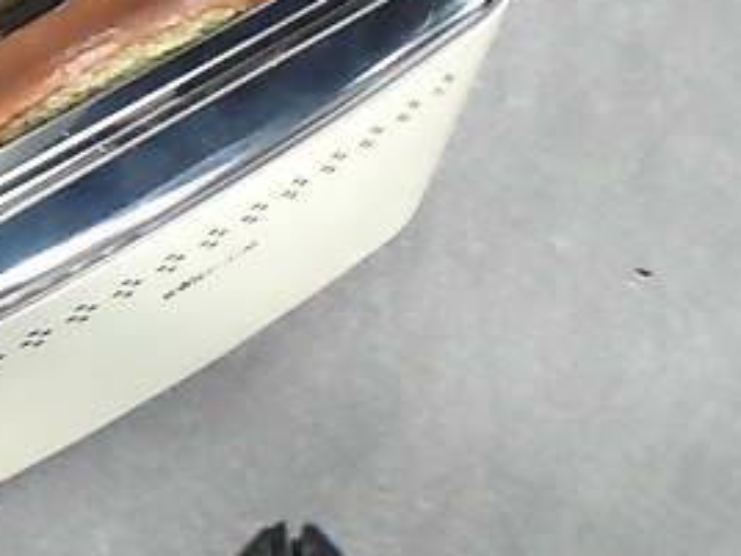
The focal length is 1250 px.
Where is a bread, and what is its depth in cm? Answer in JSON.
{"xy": [147, 9], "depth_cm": 30.3}
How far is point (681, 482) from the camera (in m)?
0.475
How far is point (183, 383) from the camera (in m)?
0.471
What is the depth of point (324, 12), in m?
0.320
